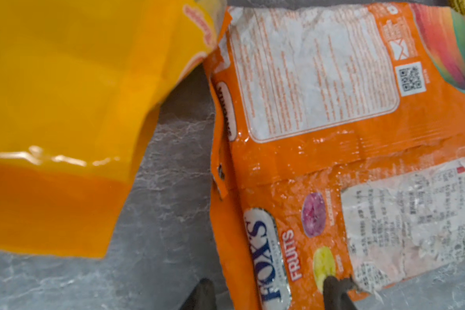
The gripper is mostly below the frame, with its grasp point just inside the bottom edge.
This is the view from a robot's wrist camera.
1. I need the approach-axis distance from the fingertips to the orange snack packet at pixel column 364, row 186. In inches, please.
It's 1 in.
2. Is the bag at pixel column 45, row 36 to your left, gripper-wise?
Yes
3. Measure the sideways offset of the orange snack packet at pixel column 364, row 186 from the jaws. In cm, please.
Around 4 cm to the right.
